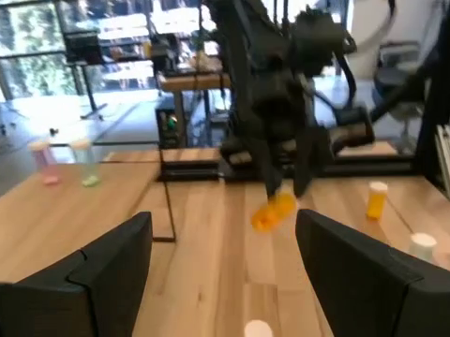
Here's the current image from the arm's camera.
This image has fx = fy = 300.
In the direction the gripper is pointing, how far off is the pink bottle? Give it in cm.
The forward offset of the pink bottle from the gripper's fingertips along the tool axis is 32.5 centimeters.
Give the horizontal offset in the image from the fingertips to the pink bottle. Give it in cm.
Seen from the wrist camera, the pink bottle is offset from the fingertips by 23.8 centimeters to the left.
